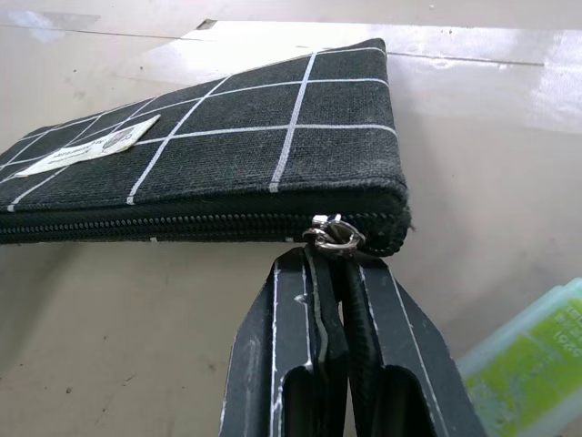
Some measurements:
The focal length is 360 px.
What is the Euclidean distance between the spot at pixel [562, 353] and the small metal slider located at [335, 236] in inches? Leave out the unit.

2.5

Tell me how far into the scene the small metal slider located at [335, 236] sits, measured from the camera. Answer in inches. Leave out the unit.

3.2

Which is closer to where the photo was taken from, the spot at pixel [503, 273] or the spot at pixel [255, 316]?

spot at pixel [255, 316]

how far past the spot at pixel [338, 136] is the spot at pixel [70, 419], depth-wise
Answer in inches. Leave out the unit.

1.0

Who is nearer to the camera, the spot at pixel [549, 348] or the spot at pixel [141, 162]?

spot at pixel [549, 348]

